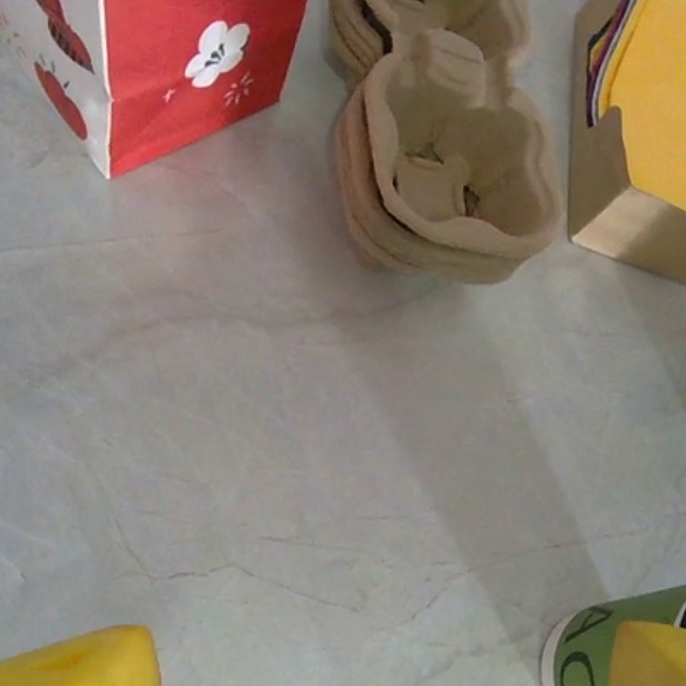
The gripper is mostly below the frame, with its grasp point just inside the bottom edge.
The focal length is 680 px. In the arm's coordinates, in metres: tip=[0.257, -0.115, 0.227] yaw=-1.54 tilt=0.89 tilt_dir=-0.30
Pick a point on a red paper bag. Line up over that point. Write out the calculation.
Red paper bag: pixel (144, 71)
Going straight down, the gripper lands at: (191, 669)
Offset right in the picture: about -0.049 m
Offset up in the picture: about 0.232 m
Picture right, in the arm's axes = (cos(yaw), sin(yaw)) = (cos(-1.54), sin(-1.54)) = (0.031, -1.000)
Picture up, in the arm's axes = (-sin(yaw), cos(yaw)) = (1.000, 0.031)
Move = offset right * picture right + offset up * picture up = -0.049 * (0.031, -1.000) + 0.232 * (1.000, 0.031) = (0.230, 0.056) m
Target = tip + move = (0.257, -0.115) + (0.230, 0.056) = (0.487, -0.059) m
Length of the move = sqrt(0.230^2 + 0.056^2) = 0.237 m
Already lined up (within 0.02 m)? 0.237 >= 0.02, so no
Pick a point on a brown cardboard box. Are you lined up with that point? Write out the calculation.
Brown cardboard box: pixel (625, 223)
Going straight down, the gripper lands at: (191, 669)
Offset right in the picture: about 0.224 m
Offset up in the picture: about 0.244 m
Picture right, in the arm's axes = (cos(yaw), sin(yaw)) = (cos(-1.54), sin(-1.54)) = (0.031, -1.000)
Picture up, in the arm's axes = (-sin(yaw), cos(yaw)) = (1.000, 0.031)
Move = offset right * picture right + offset up * picture up = 0.224 * (0.031, -1.000) + 0.244 * (1.000, 0.031) = (0.251, -0.216) m
Target = tip + move = (0.257, -0.115) + (0.251, -0.216) = (0.508, -0.331) m
Length of the move = sqrt(0.251^2 + (-0.216)^2) = 0.331 m
Lined up (within 0.02 m)? 0.331 >= 0.02, so no
